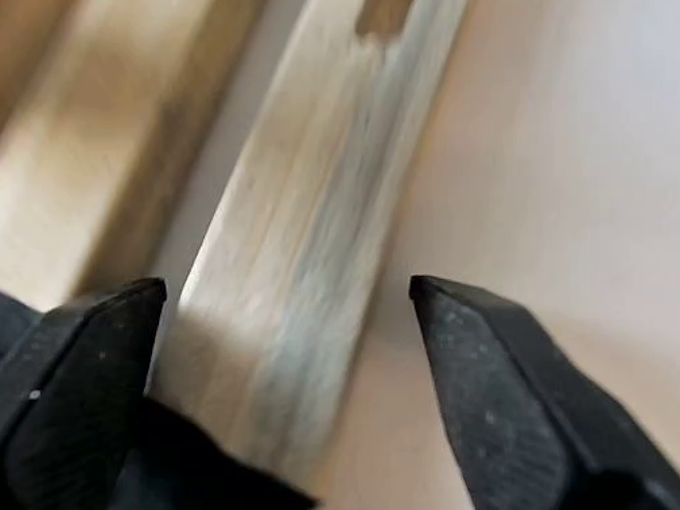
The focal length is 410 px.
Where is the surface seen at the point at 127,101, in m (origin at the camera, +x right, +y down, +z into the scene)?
(-0.053, -0.038, 0.099)

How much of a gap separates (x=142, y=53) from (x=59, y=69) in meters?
0.02

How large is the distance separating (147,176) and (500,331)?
8.7 cm

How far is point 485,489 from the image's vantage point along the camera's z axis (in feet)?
0.23

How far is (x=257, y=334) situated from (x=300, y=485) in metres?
0.03

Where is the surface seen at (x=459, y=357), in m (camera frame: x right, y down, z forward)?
(0.022, 0.019, 0.076)

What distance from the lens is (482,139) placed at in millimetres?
114

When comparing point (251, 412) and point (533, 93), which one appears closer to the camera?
point (251, 412)

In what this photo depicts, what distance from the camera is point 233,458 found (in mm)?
79

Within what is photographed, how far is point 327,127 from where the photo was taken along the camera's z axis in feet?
0.33

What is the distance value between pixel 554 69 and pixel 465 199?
4.5 cm

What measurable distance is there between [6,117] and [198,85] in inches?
2.12

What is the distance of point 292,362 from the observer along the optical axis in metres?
0.08

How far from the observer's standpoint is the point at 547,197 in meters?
0.11

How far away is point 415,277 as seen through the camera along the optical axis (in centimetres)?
9.5

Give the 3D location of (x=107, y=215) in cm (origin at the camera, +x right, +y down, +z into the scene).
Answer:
(-5.5, -0.9, 9.2)

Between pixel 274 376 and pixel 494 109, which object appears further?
pixel 494 109

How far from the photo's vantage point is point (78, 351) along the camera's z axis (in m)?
0.06

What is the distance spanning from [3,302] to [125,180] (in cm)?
4.0

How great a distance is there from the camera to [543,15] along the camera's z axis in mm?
123

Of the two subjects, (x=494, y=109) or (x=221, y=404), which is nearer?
(x=221, y=404)
